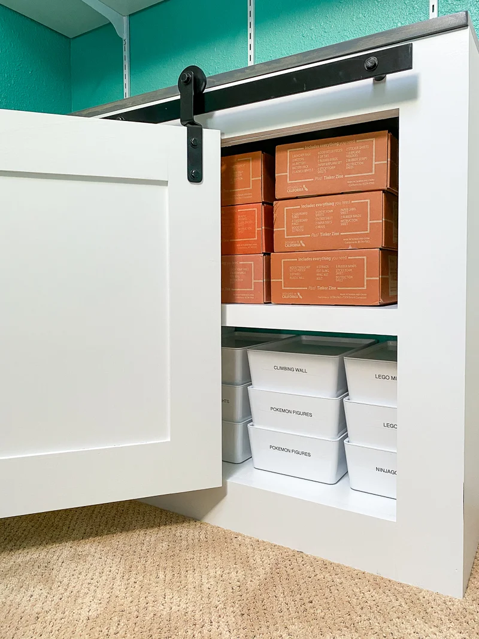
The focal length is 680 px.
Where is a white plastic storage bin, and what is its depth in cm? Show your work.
Location: (304, 364)
Endpoints: (250, 369), (373, 342)
Span in pixels = √((373 - 250)² + (369 - 342)²) = 126 px
Real span ≈ 28.4 cm
Depth = focal length × real span / span in pixels = 680 × 28.4 / 126 = 153.3 cm
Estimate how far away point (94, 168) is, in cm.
138.5
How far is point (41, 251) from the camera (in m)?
1.377
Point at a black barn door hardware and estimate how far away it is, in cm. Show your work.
Location: (281, 84)
Endpoints: (112, 117), (411, 55)
Span in pixels = √((411 - 112)² + (117 - 55)²) = 305 px
Real span ≈ 61.0 cm
Depth = focal length × real span / span in pixels = 680 × 61.0 / 305 = 136.0 cm
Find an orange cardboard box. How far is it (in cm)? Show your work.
Location: (335, 278)
Endpoints: (271, 279), (396, 276)
Span in pixels = √((396 - 271)² + (279 - 276)²) = 125 px
Real span ≈ 26.3 cm
Depth = focal length × real span / span in pixels = 680 × 26.3 / 125 = 143.1 cm
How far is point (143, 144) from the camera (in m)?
1.407
